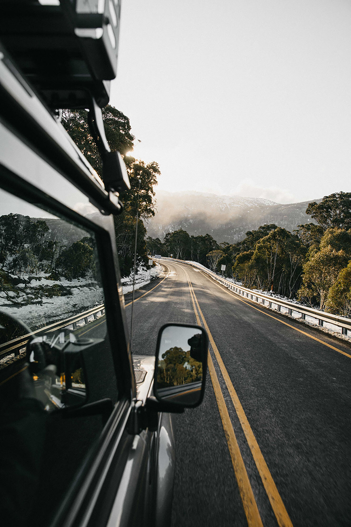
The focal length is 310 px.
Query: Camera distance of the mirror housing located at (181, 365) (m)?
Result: approx. 0.974 metres
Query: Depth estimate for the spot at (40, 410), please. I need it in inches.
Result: approx. 31.4 inches
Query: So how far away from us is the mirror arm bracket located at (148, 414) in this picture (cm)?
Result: approx. 90.3 centimetres
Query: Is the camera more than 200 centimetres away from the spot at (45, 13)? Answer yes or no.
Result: no
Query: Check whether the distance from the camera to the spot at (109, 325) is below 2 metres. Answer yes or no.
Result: yes
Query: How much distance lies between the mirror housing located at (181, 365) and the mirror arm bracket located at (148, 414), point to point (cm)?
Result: approx. 16.7 centimetres
